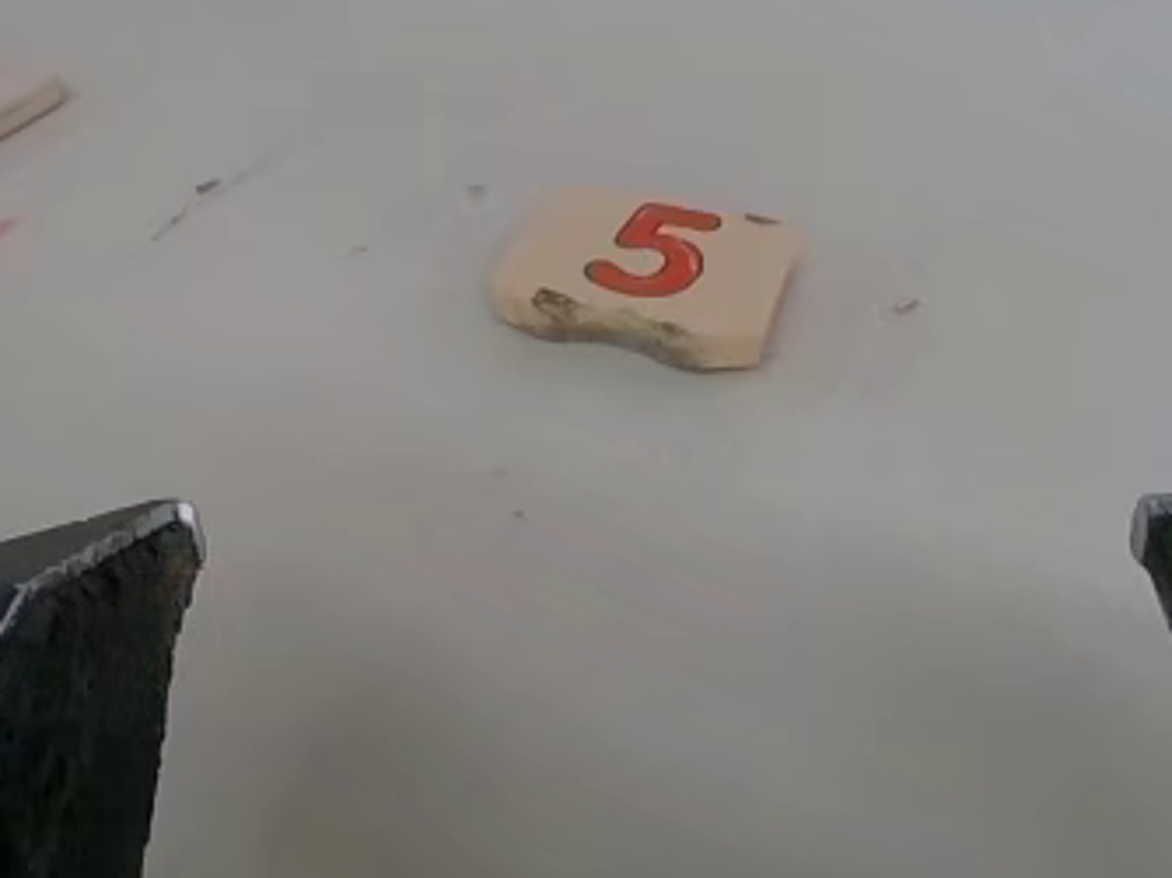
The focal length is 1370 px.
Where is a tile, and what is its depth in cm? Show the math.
Location: (669, 281)
Opposite edges: (502, 259), (778, 301)
Span in pixels = sqrt((778 - 502)^2 + (301 - 259)^2) = 279 px
Physical span ≈ 3.5 cm
Distance = focal length * physical span / span in pixels = 1370 * 3.5 / 279 = 17.2 cm
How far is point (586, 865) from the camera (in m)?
0.114
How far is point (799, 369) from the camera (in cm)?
16.4
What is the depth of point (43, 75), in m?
0.213
